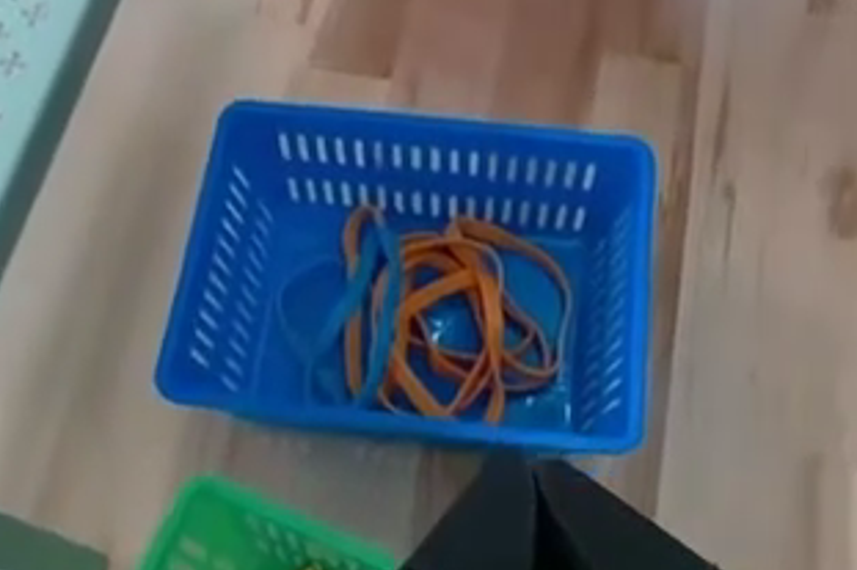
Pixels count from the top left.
Suppose the planner mirrors the frame horizontally. Which side, right or left, holds the green basket at column 238, row 543?
Right.
Pushing the green basket at column 238, row 543 from its left side in the image, would it travel toward the edge or the middle of the photo?
The middle.
